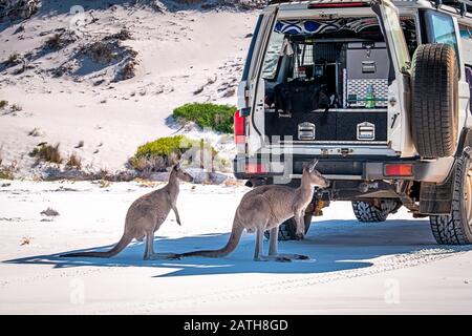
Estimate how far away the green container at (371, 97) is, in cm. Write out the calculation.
Endpoints: (372, 84), (369, 108)
Real size ≈ 24.7 cm
Size in pixels = √((372 − 369)² + (108 − 84)²) = 24 px
Focal length ≈ 1220 px
Depth = focal length × real size / size in pixels = 1220 × 24.7 / 24 = 1255.6 cm
